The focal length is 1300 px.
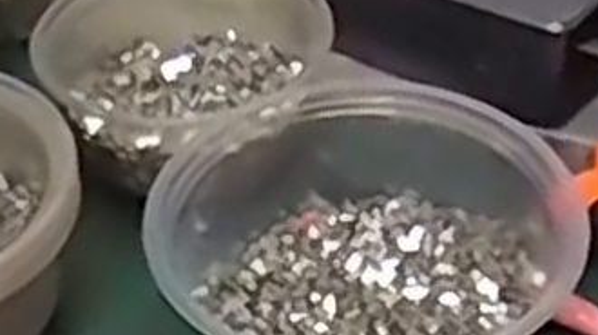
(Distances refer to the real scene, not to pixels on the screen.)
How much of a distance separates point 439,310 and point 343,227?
0.053 metres

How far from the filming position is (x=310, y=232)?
1.572 ft

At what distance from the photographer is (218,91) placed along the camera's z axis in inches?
20.38

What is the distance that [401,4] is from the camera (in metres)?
0.531

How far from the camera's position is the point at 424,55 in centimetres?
54.6

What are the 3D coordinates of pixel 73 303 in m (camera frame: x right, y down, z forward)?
(-0.081, 0.049, 0.462)

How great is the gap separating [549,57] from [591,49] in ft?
0.050

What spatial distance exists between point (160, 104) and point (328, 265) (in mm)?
100

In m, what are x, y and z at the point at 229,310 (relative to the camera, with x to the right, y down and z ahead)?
(-0.024, 0.050, 0.451)

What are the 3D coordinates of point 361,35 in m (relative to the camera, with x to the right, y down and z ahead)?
(0.026, -0.056, 0.554)

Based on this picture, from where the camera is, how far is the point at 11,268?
410 millimetres

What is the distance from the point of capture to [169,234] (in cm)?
41.7

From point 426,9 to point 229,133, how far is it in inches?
3.94

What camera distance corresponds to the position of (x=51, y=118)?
0.438m

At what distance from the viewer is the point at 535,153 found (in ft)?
1.438

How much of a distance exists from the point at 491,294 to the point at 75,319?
0.145 metres

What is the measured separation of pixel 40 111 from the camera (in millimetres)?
442
